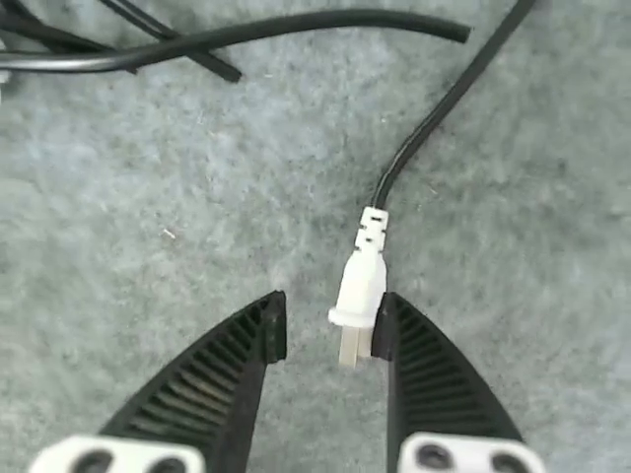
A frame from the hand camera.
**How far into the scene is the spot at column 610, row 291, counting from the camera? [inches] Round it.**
6 in

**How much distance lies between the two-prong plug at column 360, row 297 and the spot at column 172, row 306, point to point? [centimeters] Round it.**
7 cm

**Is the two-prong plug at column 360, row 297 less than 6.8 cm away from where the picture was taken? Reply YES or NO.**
NO

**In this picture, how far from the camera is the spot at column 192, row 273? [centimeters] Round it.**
16 cm

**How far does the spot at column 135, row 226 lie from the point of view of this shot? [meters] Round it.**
0.15 m

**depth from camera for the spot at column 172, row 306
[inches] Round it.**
6 in

